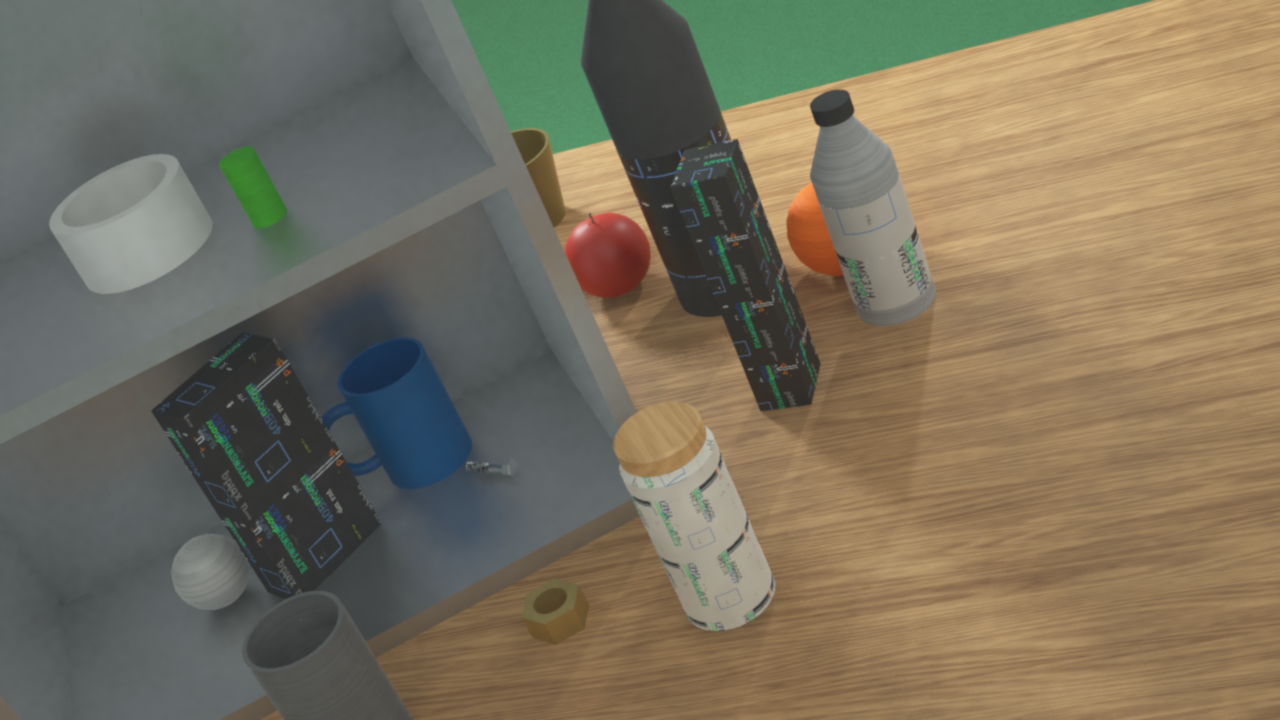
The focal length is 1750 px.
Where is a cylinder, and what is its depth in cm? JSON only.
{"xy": [253, 187], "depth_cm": 113.6}
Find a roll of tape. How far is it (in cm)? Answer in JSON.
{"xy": [136, 231], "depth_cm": 112.9}
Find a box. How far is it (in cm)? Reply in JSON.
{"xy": [746, 274], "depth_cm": 123.2}
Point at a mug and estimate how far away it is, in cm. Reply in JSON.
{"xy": [402, 414], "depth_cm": 131.8}
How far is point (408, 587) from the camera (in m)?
1.26
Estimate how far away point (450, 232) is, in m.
1.37
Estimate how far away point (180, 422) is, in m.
1.20
